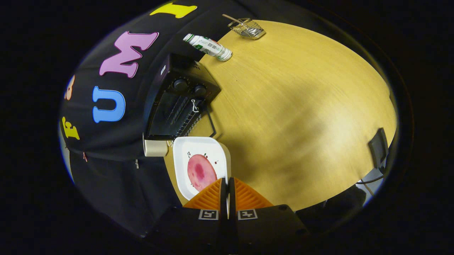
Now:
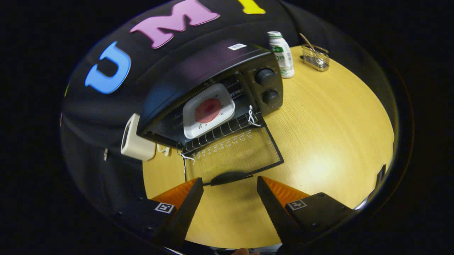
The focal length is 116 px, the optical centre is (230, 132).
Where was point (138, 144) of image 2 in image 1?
[153, 145]
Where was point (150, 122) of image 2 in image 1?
[147, 129]
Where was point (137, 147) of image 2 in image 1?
[154, 148]
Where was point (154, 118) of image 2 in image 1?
[147, 126]
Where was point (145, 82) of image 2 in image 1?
[141, 101]
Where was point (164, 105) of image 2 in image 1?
[147, 119]
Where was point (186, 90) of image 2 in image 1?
[151, 108]
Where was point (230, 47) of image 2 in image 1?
[162, 69]
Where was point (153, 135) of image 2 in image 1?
[154, 136]
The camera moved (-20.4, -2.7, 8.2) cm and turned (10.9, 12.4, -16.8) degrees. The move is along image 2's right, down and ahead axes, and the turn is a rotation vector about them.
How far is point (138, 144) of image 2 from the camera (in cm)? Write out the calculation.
Match in image 1: (153, 145)
Lens distortion: too large to triangulate
Estimated depth ≈ 38.3 cm
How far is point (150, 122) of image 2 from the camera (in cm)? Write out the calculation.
Match in image 1: (147, 129)
Lens distortion: too large to triangulate
Estimated depth ≈ 19.7 cm
